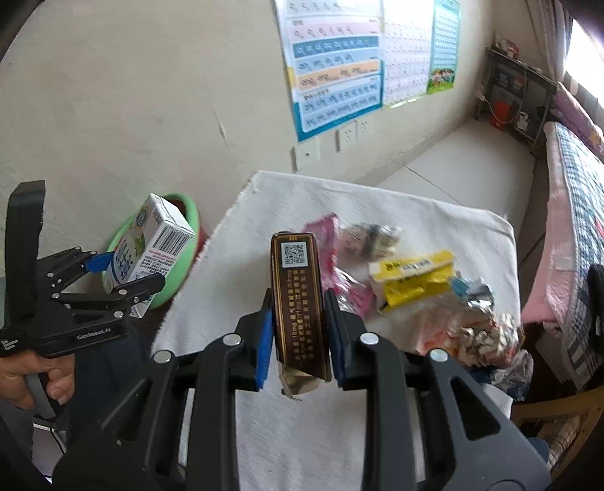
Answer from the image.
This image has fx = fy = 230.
What is the true 3D distance from the spot at (478, 158) to the dark cigarette pack at pixel (298, 298)? Roughly is fine.
Answer:
The estimated distance from the dark cigarette pack at pixel (298, 298) to the spot at (478, 158) is 1605 mm.
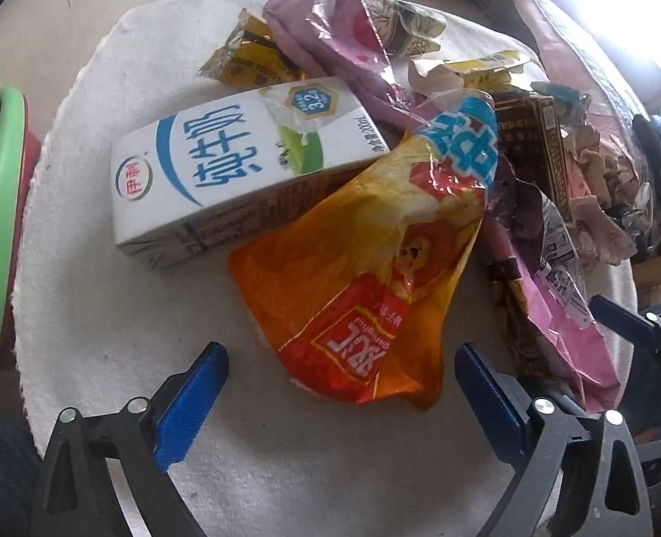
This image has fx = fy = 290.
What is the true 3D distance from the milk carton at pixel (230, 163) to the orange wrapper at pixel (361, 279)? Roughly is fine.
Answer:
The estimated distance from the orange wrapper at pixel (361, 279) to the milk carton at pixel (230, 163) is 61 mm.
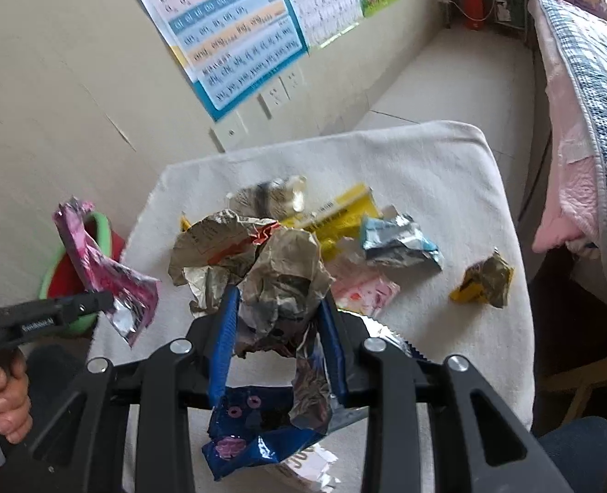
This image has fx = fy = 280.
What is the true 3D distance from the spot at (175, 131) to the crumpled paper wad at pixel (280, 273)? Roughly is fine.
Answer:
The estimated distance from the crumpled paper wad at pixel (280, 273) to the spot at (175, 131) is 585 mm.
